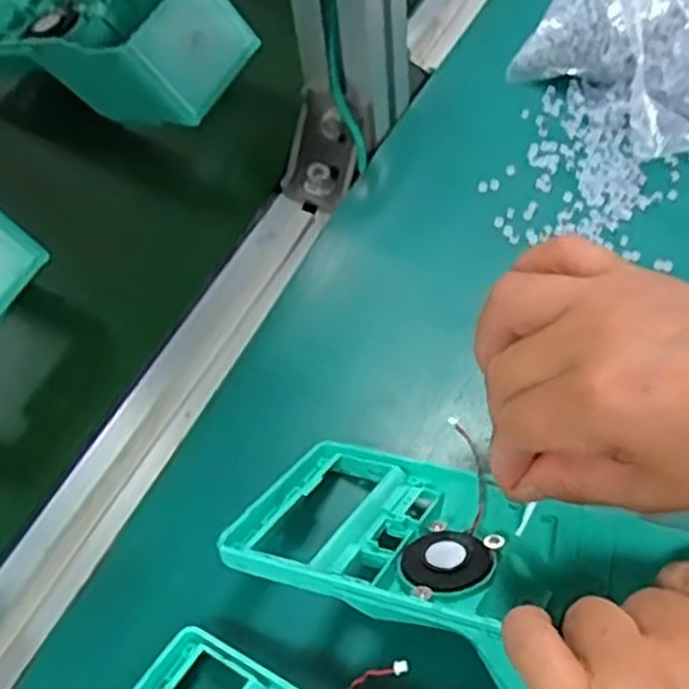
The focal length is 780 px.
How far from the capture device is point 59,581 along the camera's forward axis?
33.5cm

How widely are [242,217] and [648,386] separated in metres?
0.274

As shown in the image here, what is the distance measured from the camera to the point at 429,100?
0.483 m

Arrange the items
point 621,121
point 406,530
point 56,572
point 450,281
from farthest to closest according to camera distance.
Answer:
point 621,121
point 450,281
point 56,572
point 406,530

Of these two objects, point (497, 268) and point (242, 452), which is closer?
point (242, 452)

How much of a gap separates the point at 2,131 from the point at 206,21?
0.427 ft

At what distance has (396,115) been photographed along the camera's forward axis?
46.8 cm

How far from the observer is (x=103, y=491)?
361 mm

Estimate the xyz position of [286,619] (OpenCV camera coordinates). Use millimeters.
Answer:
(-23, 112, 311)

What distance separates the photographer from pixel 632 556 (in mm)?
288

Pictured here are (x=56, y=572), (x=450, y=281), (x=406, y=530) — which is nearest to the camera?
(x=406, y=530)

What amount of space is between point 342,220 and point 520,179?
0.101m

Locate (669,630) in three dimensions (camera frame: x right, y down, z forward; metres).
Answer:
(0.091, 0.079, 0.199)

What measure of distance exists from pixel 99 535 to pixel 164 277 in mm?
144

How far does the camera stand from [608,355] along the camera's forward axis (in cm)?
24.1

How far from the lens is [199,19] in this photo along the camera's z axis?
479mm

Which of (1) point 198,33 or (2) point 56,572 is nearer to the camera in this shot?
(2) point 56,572

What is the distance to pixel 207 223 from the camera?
0.455m

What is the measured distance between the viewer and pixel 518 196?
0.438 metres

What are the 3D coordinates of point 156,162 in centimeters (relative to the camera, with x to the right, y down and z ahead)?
(-9.7, -9.2, 48.6)

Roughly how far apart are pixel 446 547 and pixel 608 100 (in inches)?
11.83

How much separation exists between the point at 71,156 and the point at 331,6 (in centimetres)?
17.5

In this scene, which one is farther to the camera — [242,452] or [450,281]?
[450,281]
